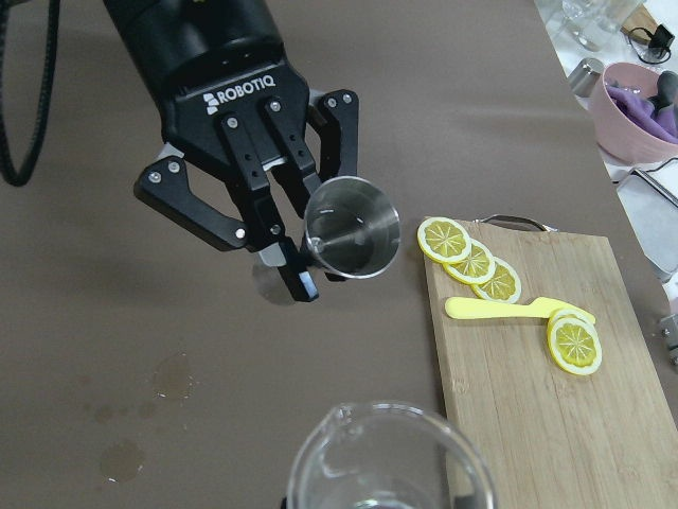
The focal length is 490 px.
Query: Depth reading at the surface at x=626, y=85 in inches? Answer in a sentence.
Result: Relative to the camera, the surface at x=626, y=85 sits at a depth of 35.0 in.
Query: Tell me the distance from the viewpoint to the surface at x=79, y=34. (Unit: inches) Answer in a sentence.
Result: From the lens, the surface at x=79, y=34 is about 22.0 in away.
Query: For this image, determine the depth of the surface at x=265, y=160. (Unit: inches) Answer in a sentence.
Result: Measured from the camera, the surface at x=265, y=160 is 10.1 in away.
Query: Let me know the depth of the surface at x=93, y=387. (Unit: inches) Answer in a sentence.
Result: Measured from the camera, the surface at x=93, y=387 is 15.1 in away.
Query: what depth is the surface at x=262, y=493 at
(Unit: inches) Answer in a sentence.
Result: The surface at x=262, y=493 appears at a camera distance of 14.8 in.
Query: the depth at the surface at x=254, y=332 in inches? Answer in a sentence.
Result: In this image, the depth of the surface at x=254, y=332 is roughly 17.3 in.
